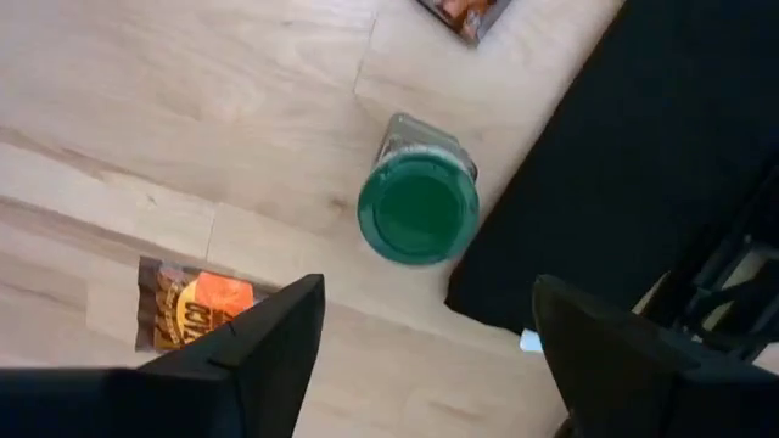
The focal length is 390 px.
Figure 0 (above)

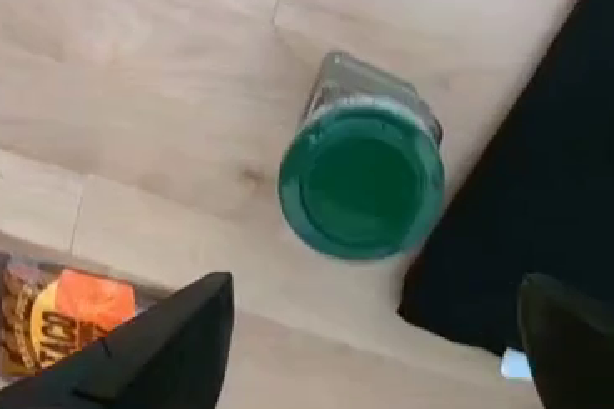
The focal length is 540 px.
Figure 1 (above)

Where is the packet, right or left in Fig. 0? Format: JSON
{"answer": "left"}
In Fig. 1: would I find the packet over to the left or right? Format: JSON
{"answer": "left"}
